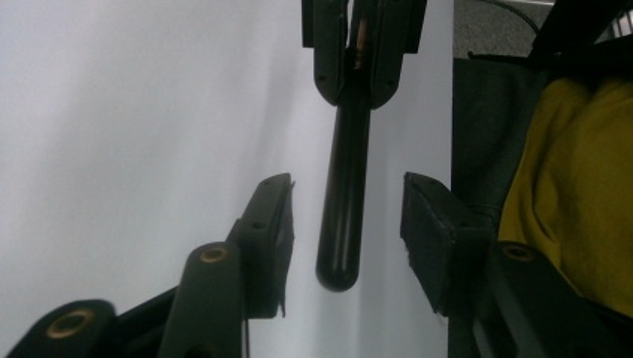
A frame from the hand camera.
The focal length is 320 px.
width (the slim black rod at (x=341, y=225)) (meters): 0.011
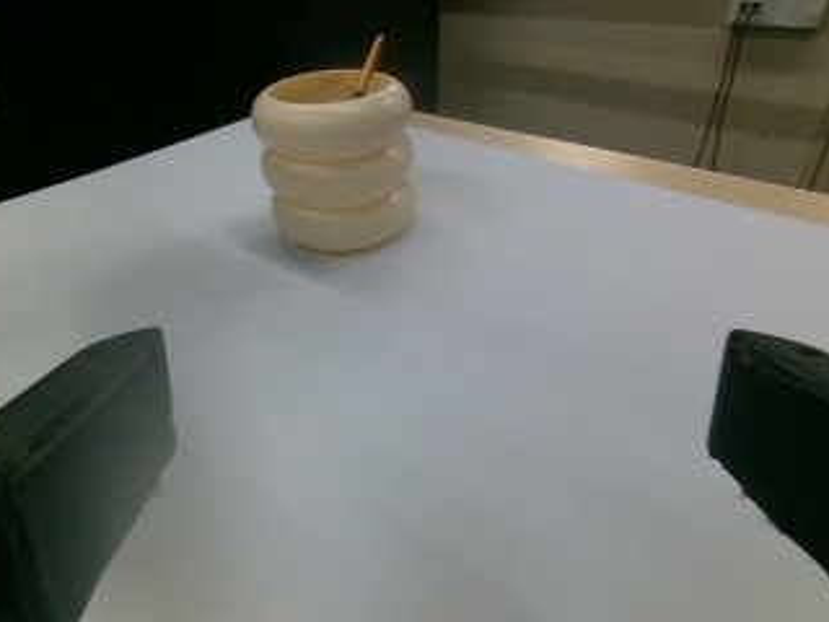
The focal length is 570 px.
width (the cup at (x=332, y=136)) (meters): 0.097
